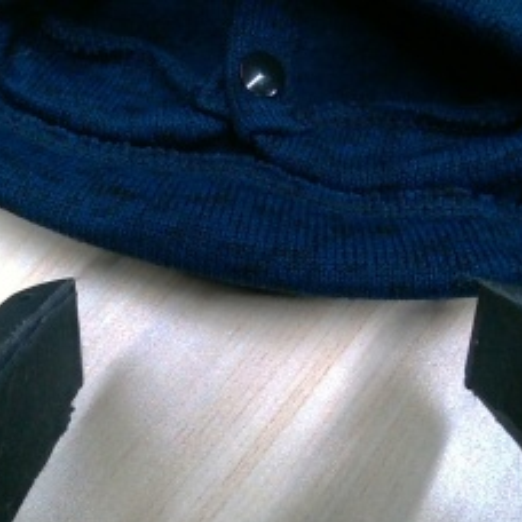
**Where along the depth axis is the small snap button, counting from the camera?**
5.0 in

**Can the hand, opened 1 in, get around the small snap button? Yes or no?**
Yes

